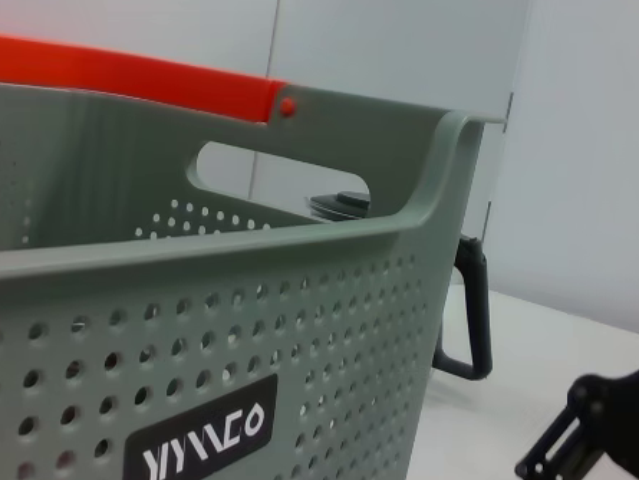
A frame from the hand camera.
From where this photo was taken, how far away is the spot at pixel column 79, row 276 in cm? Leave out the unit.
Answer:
17.4
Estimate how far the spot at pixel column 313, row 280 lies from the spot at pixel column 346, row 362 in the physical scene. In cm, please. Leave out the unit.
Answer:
4.4
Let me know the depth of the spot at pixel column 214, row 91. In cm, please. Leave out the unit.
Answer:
45.3
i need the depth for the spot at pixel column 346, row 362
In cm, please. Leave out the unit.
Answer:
28.6
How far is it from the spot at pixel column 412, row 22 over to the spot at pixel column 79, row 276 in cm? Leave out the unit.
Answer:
64.2
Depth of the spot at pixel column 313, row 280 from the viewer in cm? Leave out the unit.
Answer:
25.4
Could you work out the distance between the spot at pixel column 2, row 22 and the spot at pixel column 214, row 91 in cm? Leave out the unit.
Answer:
11.6
